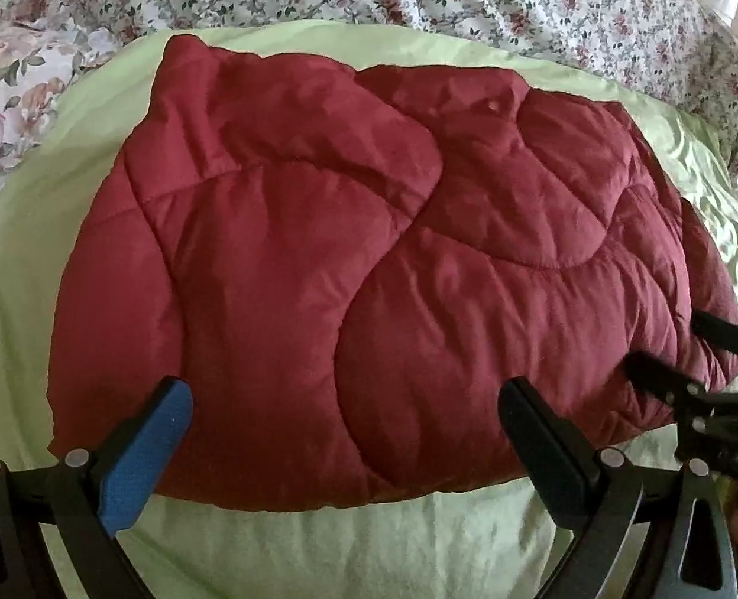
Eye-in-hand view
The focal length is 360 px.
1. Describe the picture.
A puffy dark red quilted item lies on a pale green sheet with floral fabric behind it, while black gripper fingers reach in from the bottom and right edges.
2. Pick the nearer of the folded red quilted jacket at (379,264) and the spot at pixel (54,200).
the folded red quilted jacket at (379,264)
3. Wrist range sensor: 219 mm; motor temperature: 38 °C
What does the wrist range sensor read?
219 mm
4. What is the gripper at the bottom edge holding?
Nothing, its jaws are open
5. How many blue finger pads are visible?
One
